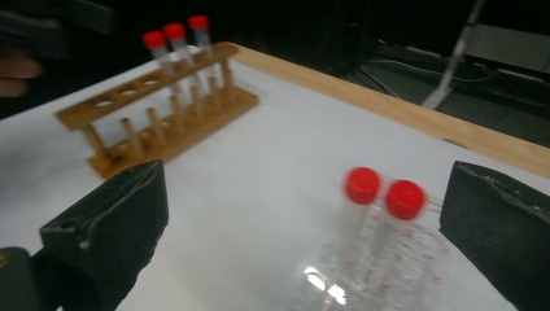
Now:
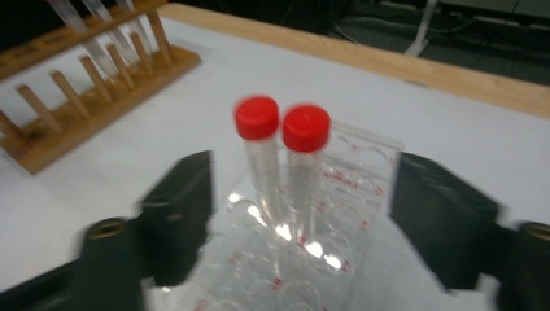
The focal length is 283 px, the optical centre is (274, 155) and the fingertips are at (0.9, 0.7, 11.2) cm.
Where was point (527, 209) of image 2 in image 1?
out of view
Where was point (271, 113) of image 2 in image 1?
[375, 184]
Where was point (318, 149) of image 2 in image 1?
[414, 218]
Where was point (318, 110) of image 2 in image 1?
[416, 187]
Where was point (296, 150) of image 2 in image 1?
[397, 218]
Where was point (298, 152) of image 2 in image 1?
[399, 219]
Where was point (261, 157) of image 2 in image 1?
[358, 215]
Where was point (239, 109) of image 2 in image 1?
[350, 178]
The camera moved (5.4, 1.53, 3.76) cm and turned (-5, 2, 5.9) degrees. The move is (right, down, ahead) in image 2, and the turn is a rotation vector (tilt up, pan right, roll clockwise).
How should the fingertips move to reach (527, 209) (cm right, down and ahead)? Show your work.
Same point in image 1: out of view, so can't triangulate
Depth ~ 21.9 cm
Right of the camera ~ 19.8 cm
Down from the camera ~ 4.2 cm
Offset = (right, down, depth) - fingertips = (19.8, 4.2, 21.9) - (0.9, 0.7, 11.2) = (18.9, 3.5, 10.7) cm
If I closed now, would that point be between the fingertips? no
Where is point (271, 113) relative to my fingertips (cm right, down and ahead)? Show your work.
Same point in image 1: (375, 184)
Lens distortion: small
With the camera's turn undone = (375, 184) rotated by (5, -2, -5.9) degrees = (365, 149)
Shift in x = 365 - 271 = 94 px
Pixels from centre = 365 - 274 = 91 px
Depth = (focal length * move right - pixels from centre * move ahead) / shift = (283 * 5.4 - 91 * 3.76) / 94 = (1528.2 - 342.16) / 94 = 1186.04 / 94 = 12.6 cm
Right of the camera = (x - centre x) * depth / focal length = (271 - 274) * 12.6 / 283 = -0.1 cm
Down from the camera = (y - centre y) * depth / focal length = (113 - 155) * 12.6 / 283 = -1.9 cm
Offset = (right, down, depth) - fingertips = (-0.1, -1.9, 12.6) - (0.9, 0.7, 11.2) = (-1.0, -2.6, 1.4) cm
If I closed now, would that point be between the fingertips? no
